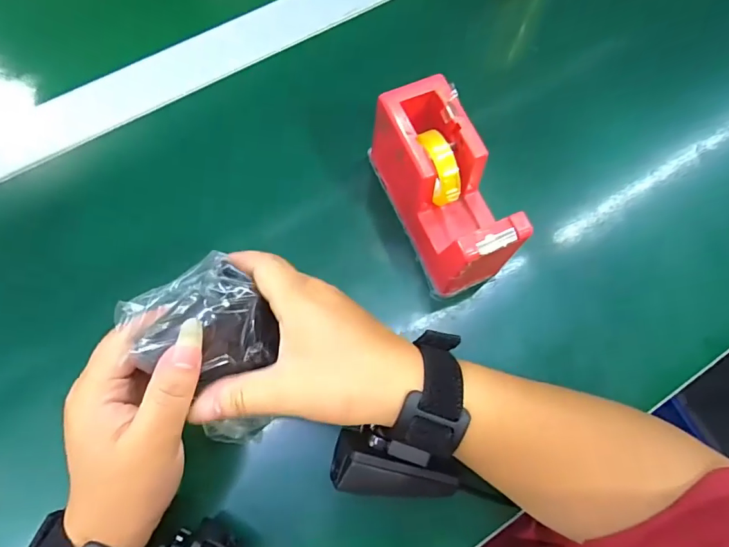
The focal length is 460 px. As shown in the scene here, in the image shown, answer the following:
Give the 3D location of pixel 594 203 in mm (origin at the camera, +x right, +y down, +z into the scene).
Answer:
(450, -136, 901)

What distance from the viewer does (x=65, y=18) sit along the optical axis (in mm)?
505

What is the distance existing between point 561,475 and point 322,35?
384mm

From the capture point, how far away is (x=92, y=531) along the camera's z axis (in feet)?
0.710

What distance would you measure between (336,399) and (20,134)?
33.7cm

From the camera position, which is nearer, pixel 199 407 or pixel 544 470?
pixel 199 407

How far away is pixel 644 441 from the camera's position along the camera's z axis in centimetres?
25.7

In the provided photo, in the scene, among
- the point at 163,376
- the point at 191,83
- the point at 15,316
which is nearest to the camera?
the point at 163,376

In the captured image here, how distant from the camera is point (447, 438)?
0.749 ft

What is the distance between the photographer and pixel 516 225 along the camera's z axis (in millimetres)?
277

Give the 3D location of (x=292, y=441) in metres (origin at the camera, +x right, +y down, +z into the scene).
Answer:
(-0.050, 0.116, 0.318)

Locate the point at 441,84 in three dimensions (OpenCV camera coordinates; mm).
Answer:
(50, -123, 300)

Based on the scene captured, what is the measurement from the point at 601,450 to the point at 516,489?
5.2 cm

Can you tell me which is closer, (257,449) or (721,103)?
(257,449)

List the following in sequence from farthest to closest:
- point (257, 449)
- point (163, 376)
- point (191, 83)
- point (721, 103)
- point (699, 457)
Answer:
point (721, 103) → point (191, 83) → point (257, 449) → point (699, 457) → point (163, 376)

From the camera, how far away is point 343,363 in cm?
22.8

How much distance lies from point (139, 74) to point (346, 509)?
37.6 cm

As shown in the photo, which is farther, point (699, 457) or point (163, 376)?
point (699, 457)

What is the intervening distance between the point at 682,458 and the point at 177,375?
26.5 cm

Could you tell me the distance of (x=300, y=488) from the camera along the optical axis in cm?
30.8

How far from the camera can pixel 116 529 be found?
21.7 centimetres

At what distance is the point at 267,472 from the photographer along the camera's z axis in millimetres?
310

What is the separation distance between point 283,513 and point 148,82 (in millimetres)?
349
